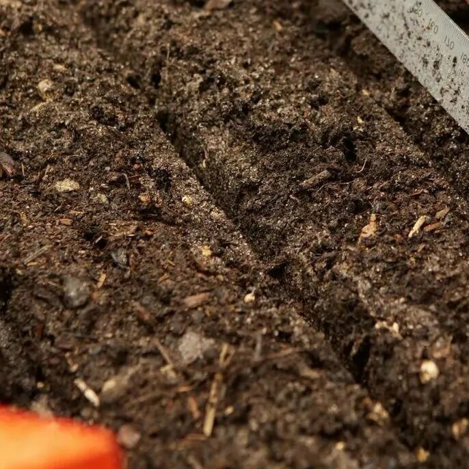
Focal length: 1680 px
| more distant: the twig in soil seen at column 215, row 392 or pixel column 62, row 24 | pixel column 62, row 24 |
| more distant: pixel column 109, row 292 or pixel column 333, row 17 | pixel column 333, row 17 |
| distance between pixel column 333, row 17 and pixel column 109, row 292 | 16.6 cm |
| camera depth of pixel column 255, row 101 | 62.2 cm |
